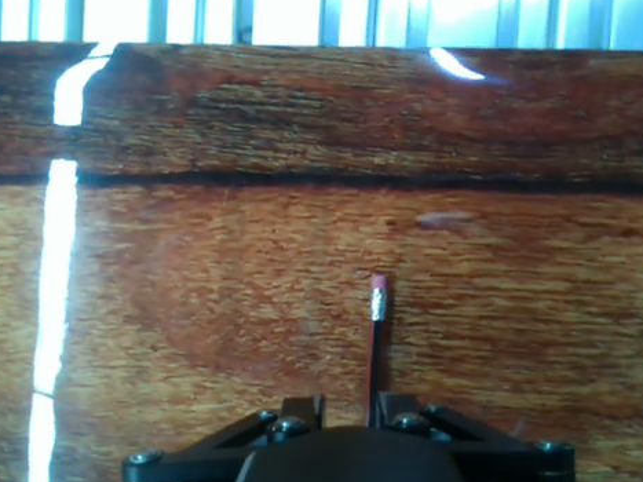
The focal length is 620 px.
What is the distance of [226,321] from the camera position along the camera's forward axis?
0.295 metres

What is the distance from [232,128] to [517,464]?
212mm

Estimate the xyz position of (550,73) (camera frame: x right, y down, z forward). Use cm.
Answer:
(10.1, -7.4, 26.9)

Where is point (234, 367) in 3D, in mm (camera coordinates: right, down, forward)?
(-40, 59, 296)

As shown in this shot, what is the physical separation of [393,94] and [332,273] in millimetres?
86

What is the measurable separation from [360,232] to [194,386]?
10.7 cm

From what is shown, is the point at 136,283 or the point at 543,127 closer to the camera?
the point at 543,127

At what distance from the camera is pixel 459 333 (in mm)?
281

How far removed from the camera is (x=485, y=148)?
0.274 m

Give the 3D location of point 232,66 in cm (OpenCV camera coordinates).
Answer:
(-4.1, -8.0, 28.8)

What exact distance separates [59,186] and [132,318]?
7.1 cm

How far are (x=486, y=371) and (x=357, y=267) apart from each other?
7.5 cm

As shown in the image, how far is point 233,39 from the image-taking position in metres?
0.289

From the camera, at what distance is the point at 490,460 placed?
0.381 ft

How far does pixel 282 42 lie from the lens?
0.285 m

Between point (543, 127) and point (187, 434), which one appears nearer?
point (543, 127)

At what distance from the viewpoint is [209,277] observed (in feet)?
0.968

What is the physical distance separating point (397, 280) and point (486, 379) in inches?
2.38

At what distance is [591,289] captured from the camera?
272 mm

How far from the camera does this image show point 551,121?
0.270 metres

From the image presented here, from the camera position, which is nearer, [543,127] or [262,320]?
[543,127]
